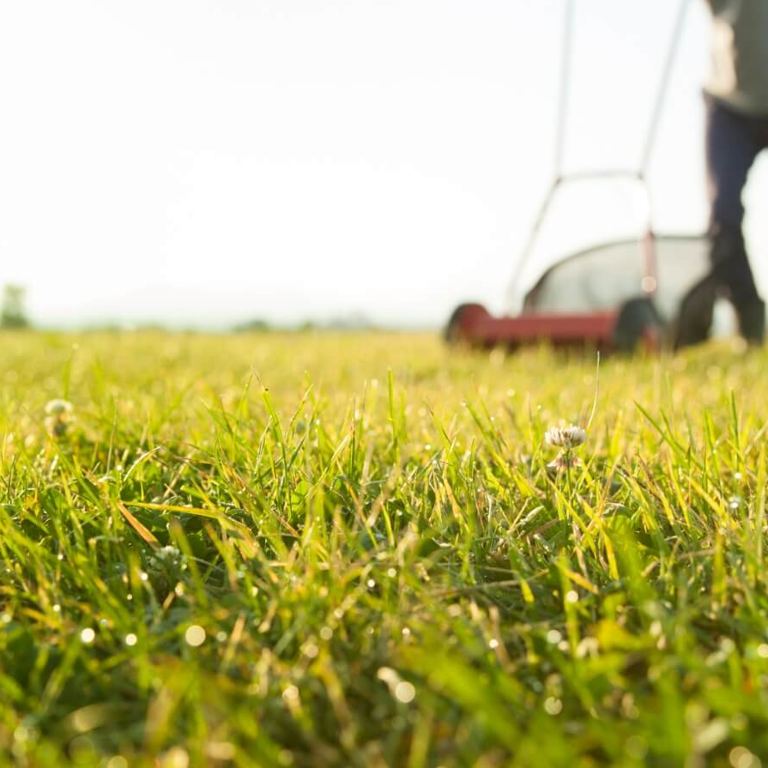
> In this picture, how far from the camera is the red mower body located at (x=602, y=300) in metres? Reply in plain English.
5.21 metres, roughly.
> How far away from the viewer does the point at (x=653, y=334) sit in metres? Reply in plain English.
About 4.68 metres from the camera.
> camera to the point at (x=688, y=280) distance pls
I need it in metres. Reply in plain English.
Looks like 4.96 metres.
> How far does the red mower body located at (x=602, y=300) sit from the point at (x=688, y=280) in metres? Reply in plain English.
Around 0.37 metres.
